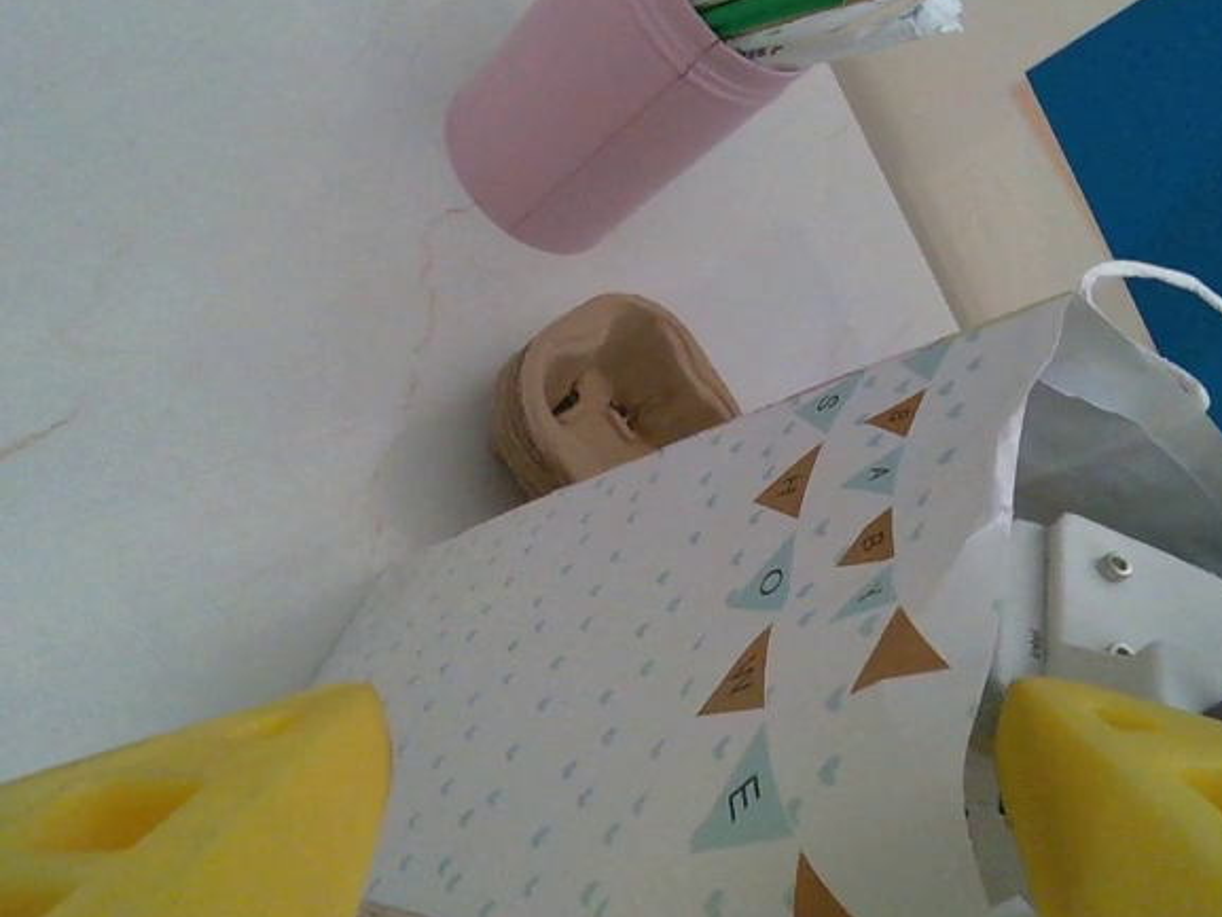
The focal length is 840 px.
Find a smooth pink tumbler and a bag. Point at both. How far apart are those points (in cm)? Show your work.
Smooth pink tumbler: at (608, 90), depth ≈ 34.3 cm
Bag: at (685, 687), depth ≈ 13.4 cm
Offset in the image plane ≈ 18.0 cm
Depth offset = 34.3 - 13.4 = 20.9 cm
Total distance = √(offset in the image plane² + depth offset²) = √(18.0² + 20.9²) = 27.6 cm
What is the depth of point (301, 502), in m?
0.310
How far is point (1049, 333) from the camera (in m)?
0.131
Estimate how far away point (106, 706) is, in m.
0.252
